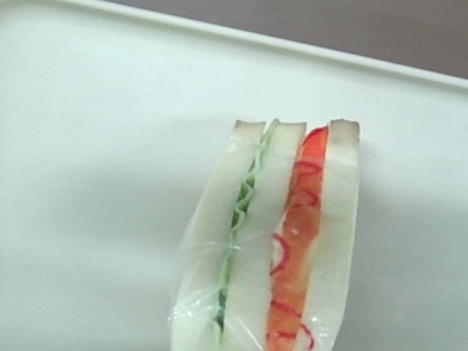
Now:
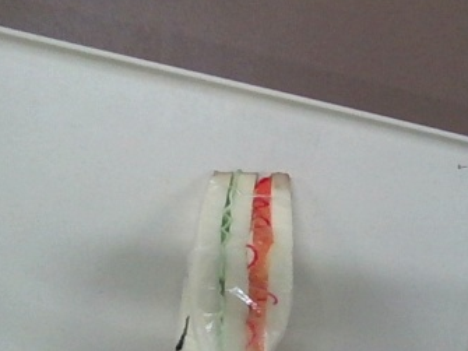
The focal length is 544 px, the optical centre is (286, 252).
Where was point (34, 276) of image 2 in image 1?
[126, 321]
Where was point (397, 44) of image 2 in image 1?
out of view
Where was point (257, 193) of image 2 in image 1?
moved
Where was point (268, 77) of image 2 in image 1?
[436, 56]
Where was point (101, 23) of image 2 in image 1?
out of view
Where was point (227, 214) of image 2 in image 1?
moved
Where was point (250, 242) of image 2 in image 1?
moved
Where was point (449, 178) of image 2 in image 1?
out of view
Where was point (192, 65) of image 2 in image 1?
[332, 41]
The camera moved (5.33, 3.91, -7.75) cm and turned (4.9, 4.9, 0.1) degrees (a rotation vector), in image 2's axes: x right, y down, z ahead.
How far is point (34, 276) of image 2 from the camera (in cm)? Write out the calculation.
In image 1: (126, 321)
Lens distortion: small
Without the rotation = (126, 321) rotated by (-4.9, -4.9, -0.1) degrees = (71, 372)
Disparity in y = 372 - 276 = 96 px
Pixels from centre = 372 - 252 = 120 px
Depth = (focal length · move down - pixels from centre · move ahead) / disparity = (544 · 3.91 - 120 · (-7.75)) / 96 = (2127.04 - (-930)) / 96 = 3057.04 / 96 = 31.8 cm
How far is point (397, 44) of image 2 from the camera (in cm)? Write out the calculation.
In image 1: out of view, so can't triangulate
Depth by eye ≈ 32.1 cm
